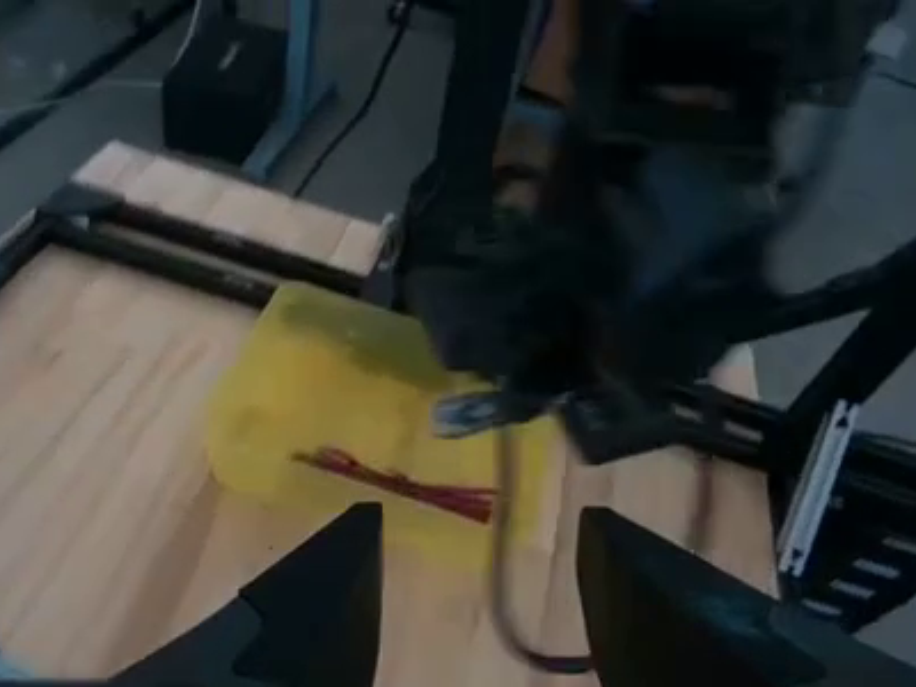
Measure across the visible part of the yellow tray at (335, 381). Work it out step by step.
True size ≈ 24.0 cm
Edge pixels: (227, 375), (494, 456)
Size in the image = sqrt((494 - 227)^2 + (456 - 375)^2) = 279 px
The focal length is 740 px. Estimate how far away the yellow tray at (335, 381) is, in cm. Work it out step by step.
Depth = focal length * true size / size in the image = 740 * 24.0 / 279 = 63.7 cm
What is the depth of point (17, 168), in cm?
214.9
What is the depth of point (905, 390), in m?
2.306
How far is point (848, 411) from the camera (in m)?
0.631
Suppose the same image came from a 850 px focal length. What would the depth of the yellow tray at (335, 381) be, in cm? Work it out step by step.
Depth = focal length * true size / size in the image = 850 * 24.0 / 279 = 73.1 cm
